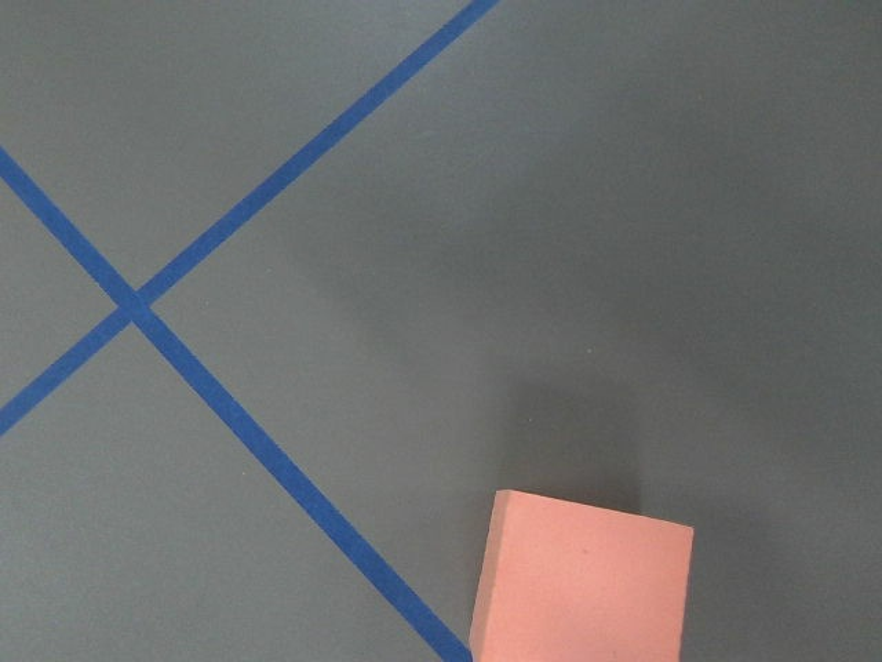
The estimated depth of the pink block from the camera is 20.7 centimetres.
